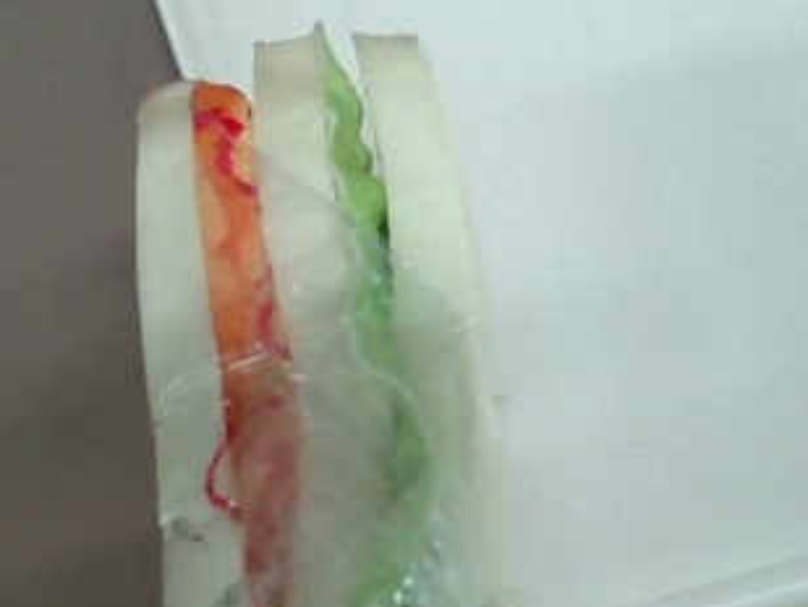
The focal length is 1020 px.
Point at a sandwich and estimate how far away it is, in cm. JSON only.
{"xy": [309, 443], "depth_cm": 12.3}
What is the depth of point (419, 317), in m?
0.138
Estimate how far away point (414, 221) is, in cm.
14.8
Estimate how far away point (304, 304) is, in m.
0.135
